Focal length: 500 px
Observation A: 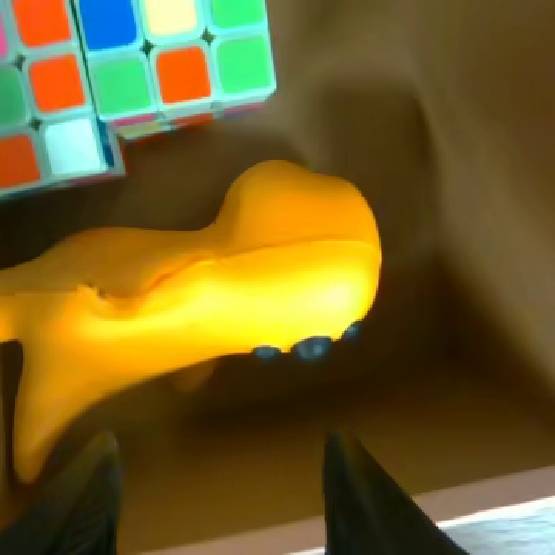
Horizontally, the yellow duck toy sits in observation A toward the left.
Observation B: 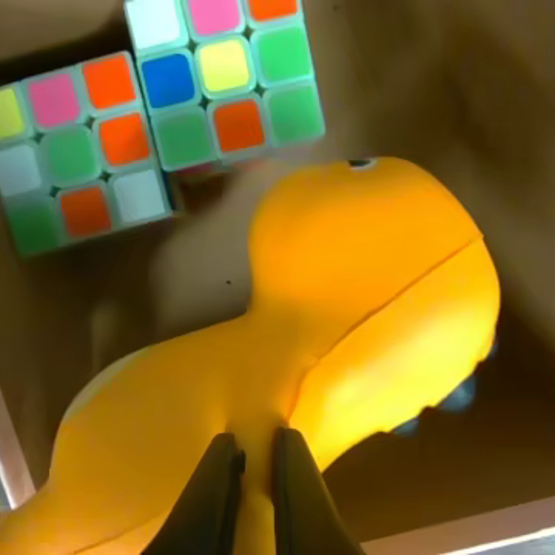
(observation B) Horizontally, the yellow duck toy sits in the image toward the right.
